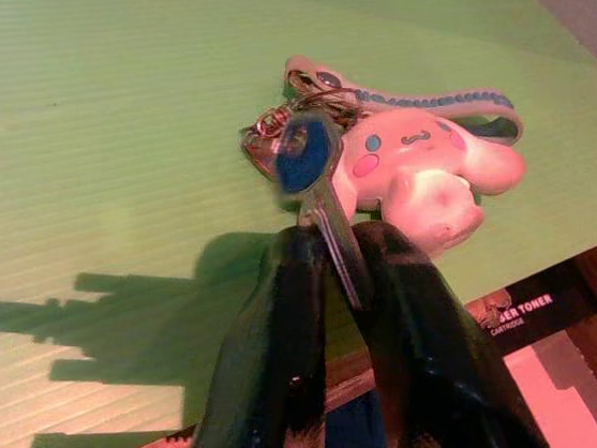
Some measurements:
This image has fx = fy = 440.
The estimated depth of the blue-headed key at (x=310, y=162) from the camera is 11.6 cm.
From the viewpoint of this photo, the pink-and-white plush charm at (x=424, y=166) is 11.3 cm away.
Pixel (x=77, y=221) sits 10.4 cm from the camera.
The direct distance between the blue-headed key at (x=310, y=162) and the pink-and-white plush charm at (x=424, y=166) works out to 3.1 cm.
